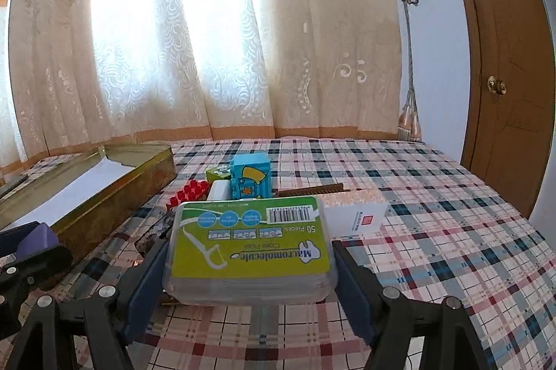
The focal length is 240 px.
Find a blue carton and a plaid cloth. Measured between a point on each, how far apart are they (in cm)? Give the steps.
Blue carton: pixel (250, 170), depth: about 25.0 cm
Plaid cloth: pixel (449, 237), depth: about 19.0 cm
Offset across the image: about 23.4 cm
Depth offset = 25.0 - 19.0 = 6.0 cm
Distance = sqrt(offset across the image^2 + depth offset^2) = sqrt(23.4^2 + 6.0^2) = 24.2 cm
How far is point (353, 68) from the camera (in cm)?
43.6
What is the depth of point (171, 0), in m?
0.388
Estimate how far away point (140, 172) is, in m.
0.298
